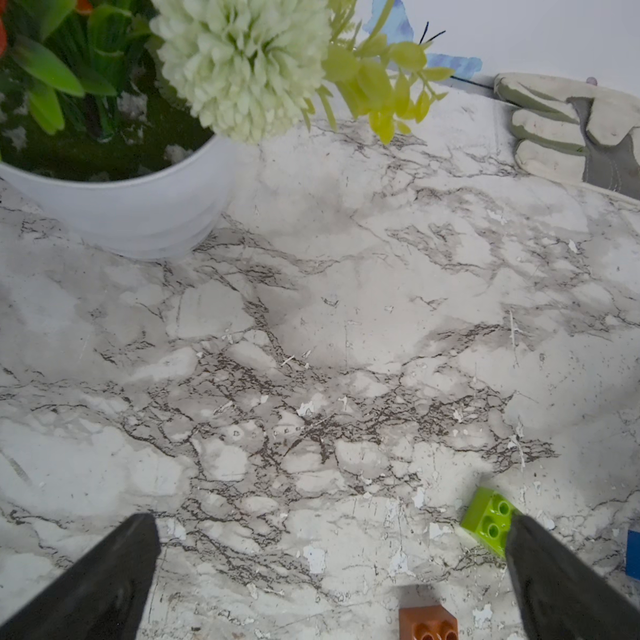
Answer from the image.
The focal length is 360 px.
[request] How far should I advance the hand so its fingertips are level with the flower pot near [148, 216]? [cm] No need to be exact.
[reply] 11 cm in the pointing direction.
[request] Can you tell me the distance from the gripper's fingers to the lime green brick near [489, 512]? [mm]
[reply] Around 200 mm to the lime green brick near [489, 512].
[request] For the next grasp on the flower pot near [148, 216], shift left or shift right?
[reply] For the flower pot near [148, 216], it's left.
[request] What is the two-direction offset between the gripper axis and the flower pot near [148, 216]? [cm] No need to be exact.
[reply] To line the gripper up with the flower pot near [148, 216] in its own frame, it should move 8 cm to the left and 5 cm up.
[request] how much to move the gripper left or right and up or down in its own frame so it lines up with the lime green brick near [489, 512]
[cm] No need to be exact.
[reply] Aligning the claw with the lime green brick near [489, 512] in the tool frame takes 11 cm to the right and 13 cm down.
